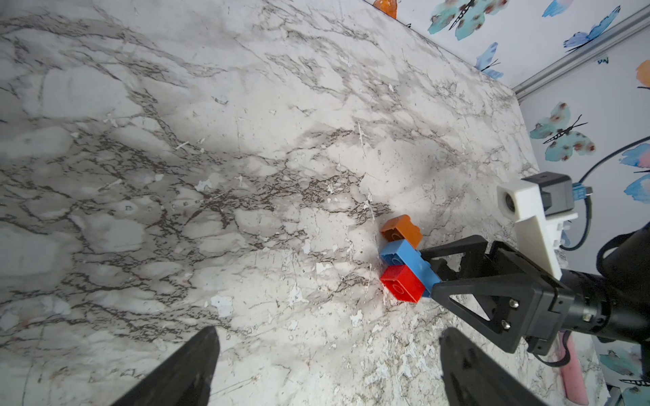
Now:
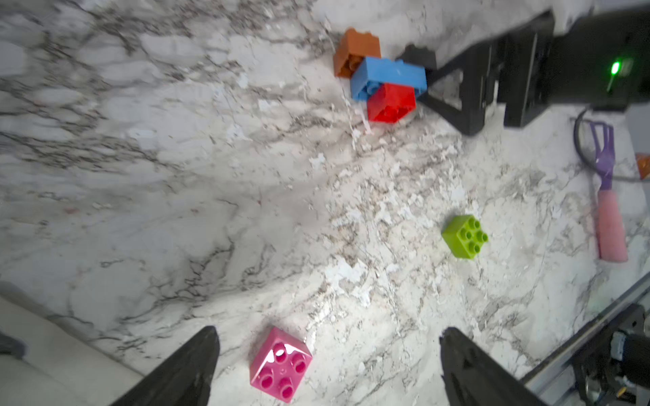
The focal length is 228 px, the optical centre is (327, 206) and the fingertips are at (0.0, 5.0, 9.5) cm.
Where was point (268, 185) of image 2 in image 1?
[317, 345]
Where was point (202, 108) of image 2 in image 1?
[273, 273]
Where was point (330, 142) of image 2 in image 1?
[367, 299]
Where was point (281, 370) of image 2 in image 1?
out of view
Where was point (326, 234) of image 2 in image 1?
[359, 394]
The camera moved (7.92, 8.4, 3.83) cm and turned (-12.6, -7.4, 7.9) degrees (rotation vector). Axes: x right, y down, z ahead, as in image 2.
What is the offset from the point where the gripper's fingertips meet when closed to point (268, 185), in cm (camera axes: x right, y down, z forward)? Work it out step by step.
In image 1: (317, 345)
Lens distortion: small, but non-square pixels can throw off triangulation
Depth ≈ 18.5 cm
Right of the camera = (x − centre x) × depth / focal length = (268 − 327) × 18.5 / 228 = -4.8 cm
Down from the camera = (y − centre y) × depth / focal length = (185 − 206) × 18.5 / 228 = -1.7 cm
Offset = (right, down, depth) − fingertips = (-4.8, -1.7, 18.5) − (0.0, 5.0, 9.5) = (-4.8, -6.7, 9.0) cm
Between the fingers? no
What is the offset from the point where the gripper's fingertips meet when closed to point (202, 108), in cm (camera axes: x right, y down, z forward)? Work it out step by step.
In image 1: (273, 273)
Lens distortion: small, but non-square pixels can throw off triangulation
Depth ≈ 17.3 cm
Right of the camera ≈ -9.5 cm
Down from the camera ≈ -7.0 cm
Offset = (right, down, depth) − fingertips = (-9.5, -7.0, 17.3) − (0.0, 5.0, 9.5) = (-9.5, -12.0, 7.8) cm
Between the fingers? no
